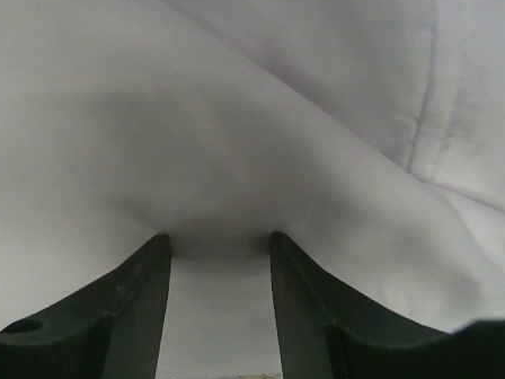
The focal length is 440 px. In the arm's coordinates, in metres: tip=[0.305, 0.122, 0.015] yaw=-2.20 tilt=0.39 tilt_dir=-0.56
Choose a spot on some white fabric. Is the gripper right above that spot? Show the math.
White fabric: at (91, 81)
Spot straight below the gripper: (219, 239)
Gap right in the image ≈ -0.036 m
Gap up in the image ≈ 0.054 m
Image right, in the arm's axes = (cos(yaw), sin(yaw)) = (cos(-2.20), sin(-2.20)) = (-0.589, -0.808)
Image up, in the arm's axes = (-sin(yaw), cos(yaw)) = (0.808, -0.589)
Move = gap right * image right + gap up * image up = -0.036 * (-0.589, -0.808) + 0.054 * (0.808, -0.589) = (0.065, -0.003) m
New position = tip + move = (0.305, 0.122) + (0.065, -0.003) = (0.370, 0.119) m
Length of the move = sqrt(0.065^2 + (-0.003)^2) = 0.065 m
Lined up (within 0.02 m)? 0.065 >= 0.02, so no
